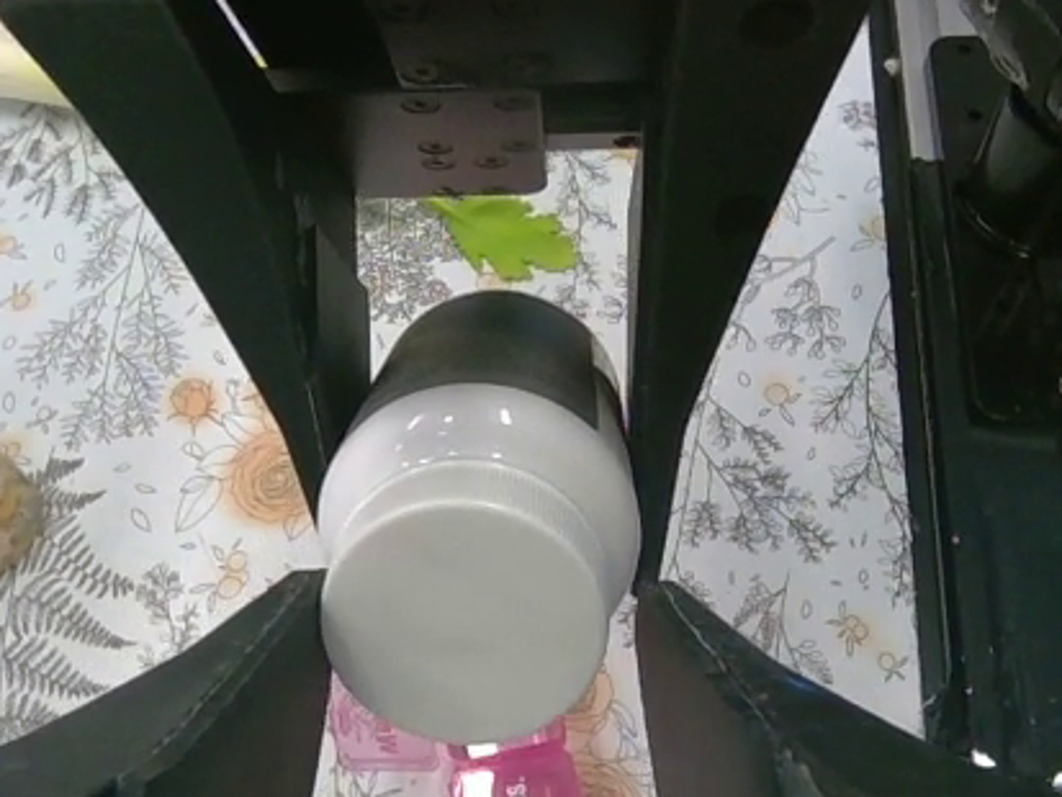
**For a 7 centimeters opening, is the lid at (x=466, y=610) narrow enough?**
yes

